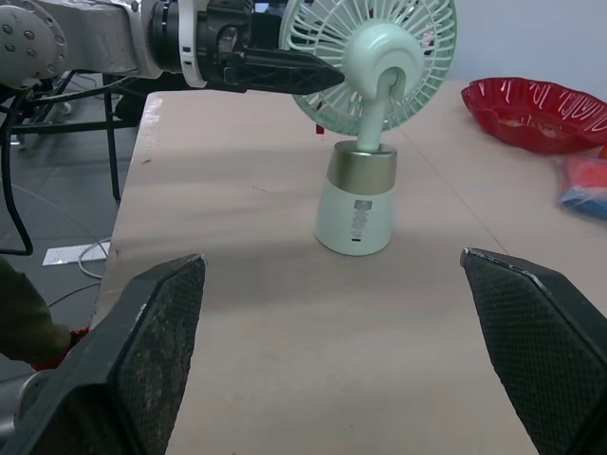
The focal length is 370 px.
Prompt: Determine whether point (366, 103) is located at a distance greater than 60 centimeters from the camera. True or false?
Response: false

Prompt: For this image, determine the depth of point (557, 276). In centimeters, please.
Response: Roughly 7.4 centimeters.

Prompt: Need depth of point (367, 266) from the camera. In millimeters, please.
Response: It's roughly 341 millimeters from the lens.

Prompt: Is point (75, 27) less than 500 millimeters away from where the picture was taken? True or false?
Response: true

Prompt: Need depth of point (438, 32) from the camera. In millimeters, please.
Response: Estimated at 275 millimeters.

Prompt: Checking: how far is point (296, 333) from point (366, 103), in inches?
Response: That's roughly 7.2 inches.

